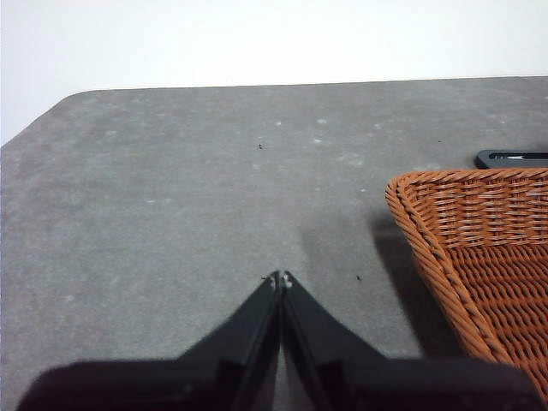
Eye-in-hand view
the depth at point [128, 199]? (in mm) 400 millimeters
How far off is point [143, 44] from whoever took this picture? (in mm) 680 millimeters
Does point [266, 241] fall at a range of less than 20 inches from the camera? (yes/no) Yes
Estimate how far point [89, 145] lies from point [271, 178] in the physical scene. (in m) 0.259 meters
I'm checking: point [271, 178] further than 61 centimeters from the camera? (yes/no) No
